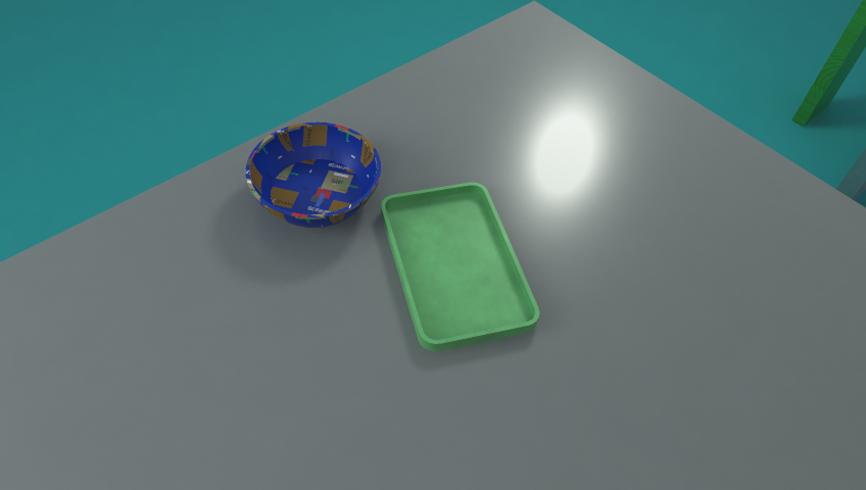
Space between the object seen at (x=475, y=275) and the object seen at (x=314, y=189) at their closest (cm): 1.4
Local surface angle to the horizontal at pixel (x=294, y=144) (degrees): 63
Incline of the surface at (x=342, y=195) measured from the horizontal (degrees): 0
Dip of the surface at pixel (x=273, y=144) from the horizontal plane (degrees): 72
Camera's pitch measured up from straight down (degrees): 39
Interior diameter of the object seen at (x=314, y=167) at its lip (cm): 13.9
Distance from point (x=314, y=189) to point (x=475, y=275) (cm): 21.4
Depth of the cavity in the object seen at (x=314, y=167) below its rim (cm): 3.8
